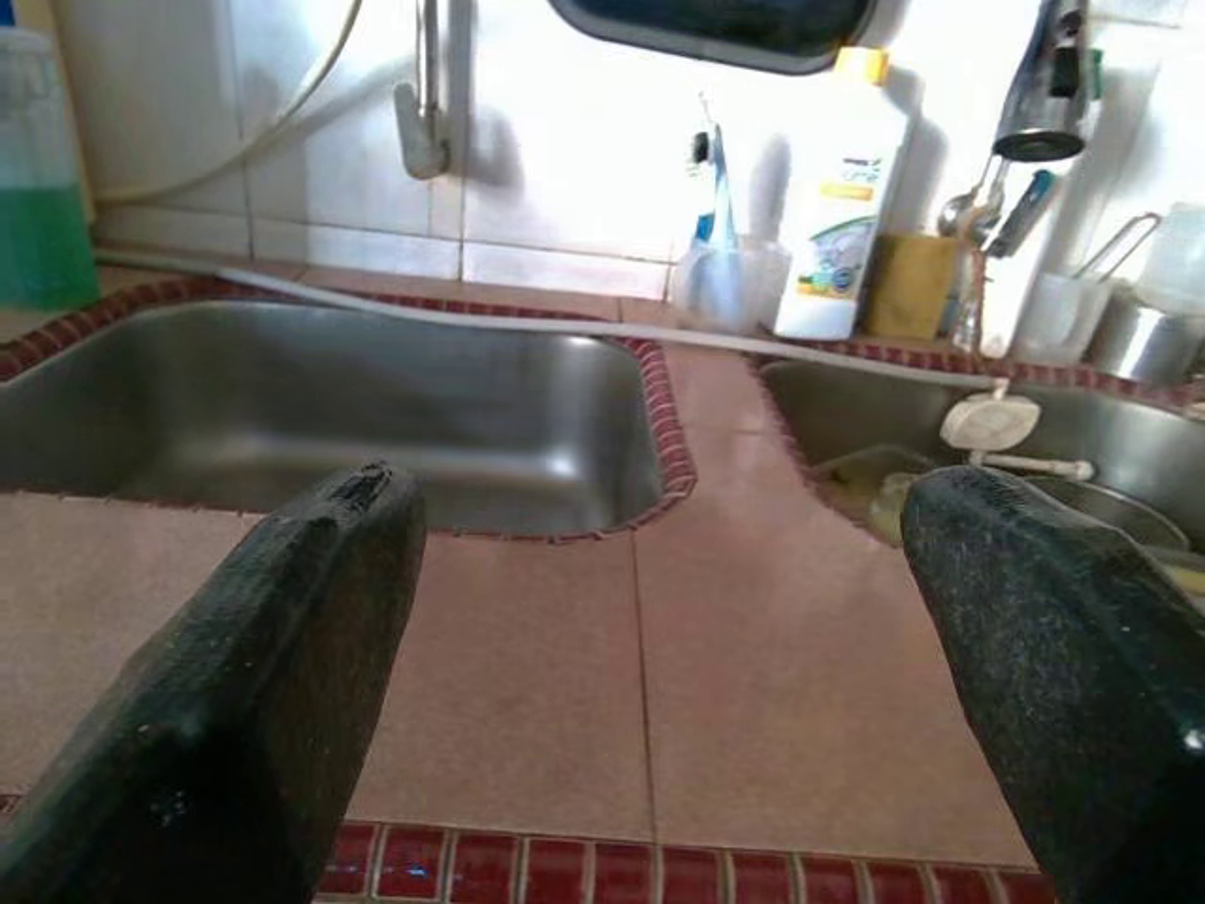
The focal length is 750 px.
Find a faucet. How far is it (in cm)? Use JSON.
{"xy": [417, 102], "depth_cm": 57.8}
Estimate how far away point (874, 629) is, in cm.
31.2
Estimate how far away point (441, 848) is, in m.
0.208
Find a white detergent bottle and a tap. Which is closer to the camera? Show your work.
White detergent bottle: at (842, 170), depth ≈ 59.1 cm
Tap: at (1047, 98), depth ≈ 44.4 cm
Compare the depths: 44.4 < 59.1
Closer: tap
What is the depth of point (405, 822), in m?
0.213
